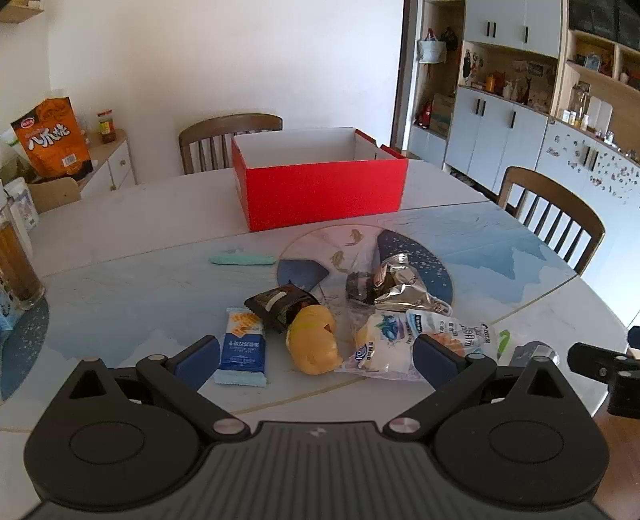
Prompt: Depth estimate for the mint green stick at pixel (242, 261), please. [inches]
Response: ~16.1 in

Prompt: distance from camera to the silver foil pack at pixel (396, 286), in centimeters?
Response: ~32.3 cm

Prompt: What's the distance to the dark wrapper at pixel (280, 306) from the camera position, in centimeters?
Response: ~30.2 cm

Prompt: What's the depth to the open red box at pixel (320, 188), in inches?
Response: ~17.9 in

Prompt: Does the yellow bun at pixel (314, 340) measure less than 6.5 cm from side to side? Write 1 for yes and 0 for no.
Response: 1

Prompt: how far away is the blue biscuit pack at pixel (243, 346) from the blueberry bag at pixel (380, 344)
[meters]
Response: ~0.132 m

